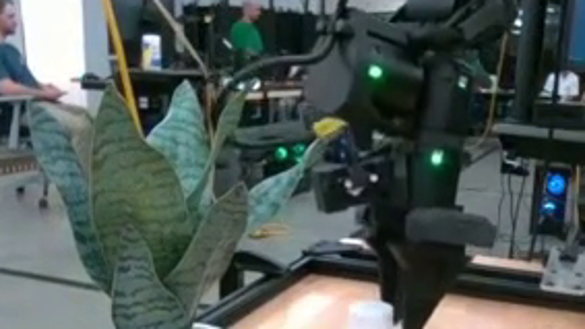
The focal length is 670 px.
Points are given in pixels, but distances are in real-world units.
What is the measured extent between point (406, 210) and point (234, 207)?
0.155m

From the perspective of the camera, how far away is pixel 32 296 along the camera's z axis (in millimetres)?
2963

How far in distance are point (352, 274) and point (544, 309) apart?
24.2 cm

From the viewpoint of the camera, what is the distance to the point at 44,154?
415mm

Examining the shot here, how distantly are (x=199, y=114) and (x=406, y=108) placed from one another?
0.141 meters

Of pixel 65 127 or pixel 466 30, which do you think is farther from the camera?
pixel 466 30

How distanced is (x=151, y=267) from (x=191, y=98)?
0.460 ft

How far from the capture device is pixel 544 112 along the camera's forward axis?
109.5cm

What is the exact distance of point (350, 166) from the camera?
48.3 centimetres

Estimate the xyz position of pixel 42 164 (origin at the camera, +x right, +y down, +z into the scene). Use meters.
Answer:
(-0.141, 0.002, 0.415)

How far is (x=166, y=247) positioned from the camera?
389mm

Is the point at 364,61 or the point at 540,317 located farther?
the point at 540,317

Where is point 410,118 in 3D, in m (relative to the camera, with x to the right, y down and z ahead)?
(0.087, -0.033, 0.488)

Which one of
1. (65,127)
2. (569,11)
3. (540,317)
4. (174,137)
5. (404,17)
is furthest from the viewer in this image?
(569,11)

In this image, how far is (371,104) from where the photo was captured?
1.521 ft

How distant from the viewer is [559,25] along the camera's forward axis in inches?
44.64

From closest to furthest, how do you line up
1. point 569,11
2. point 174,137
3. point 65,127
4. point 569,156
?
point 65,127 → point 174,137 → point 569,156 → point 569,11

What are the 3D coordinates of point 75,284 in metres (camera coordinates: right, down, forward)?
(-0.943, 0.537, 3.104)

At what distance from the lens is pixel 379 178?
0.486 meters

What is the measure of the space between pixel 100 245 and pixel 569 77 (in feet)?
3.153

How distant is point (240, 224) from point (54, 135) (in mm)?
119

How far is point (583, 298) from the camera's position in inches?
27.61

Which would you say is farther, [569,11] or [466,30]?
[569,11]
